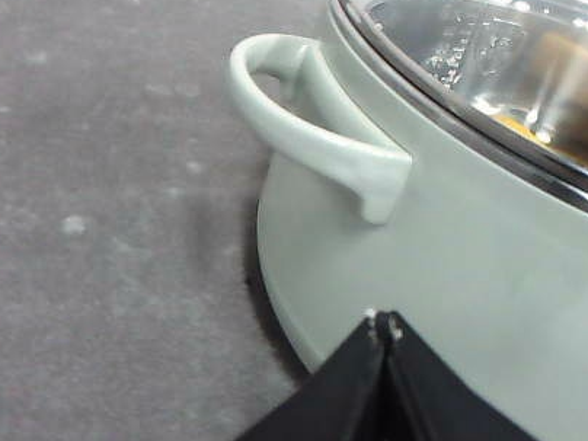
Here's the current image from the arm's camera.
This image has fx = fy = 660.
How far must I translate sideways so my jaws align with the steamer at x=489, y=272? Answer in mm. Around 30 millimetres right.
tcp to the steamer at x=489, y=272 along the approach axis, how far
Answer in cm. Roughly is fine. Estimated 5 centimetres.
